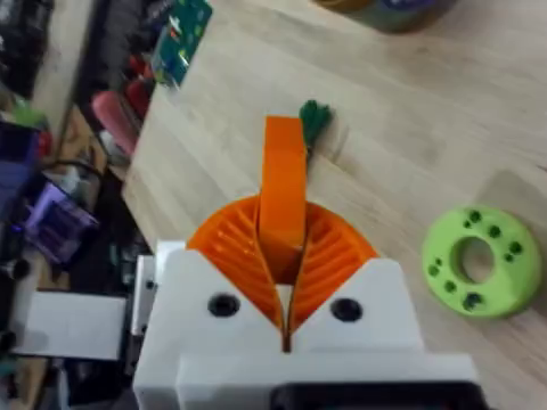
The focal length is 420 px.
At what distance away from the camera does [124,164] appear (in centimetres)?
103.5

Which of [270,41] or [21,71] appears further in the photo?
[21,71]

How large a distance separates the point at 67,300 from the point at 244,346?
34.9 cm

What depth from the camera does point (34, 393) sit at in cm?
148.2

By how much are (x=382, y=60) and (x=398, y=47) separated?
0.071ft

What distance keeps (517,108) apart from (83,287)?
3.496ft

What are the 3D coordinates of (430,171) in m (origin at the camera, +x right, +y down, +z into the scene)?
(0.147, -0.032, 0.390)

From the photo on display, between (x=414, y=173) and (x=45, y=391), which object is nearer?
(x=414, y=173)

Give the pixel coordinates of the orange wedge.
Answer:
(283, 171)

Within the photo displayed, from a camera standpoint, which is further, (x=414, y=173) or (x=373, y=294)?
(x=414, y=173)

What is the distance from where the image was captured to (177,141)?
80.5 centimetres

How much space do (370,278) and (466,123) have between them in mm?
296

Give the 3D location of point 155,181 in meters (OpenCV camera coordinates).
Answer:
(-0.244, -0.048, 0.861)

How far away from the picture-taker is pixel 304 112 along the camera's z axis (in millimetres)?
509

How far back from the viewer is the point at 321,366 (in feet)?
0.326

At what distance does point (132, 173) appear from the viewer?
963mm

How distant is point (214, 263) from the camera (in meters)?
0.138

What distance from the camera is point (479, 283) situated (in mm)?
342
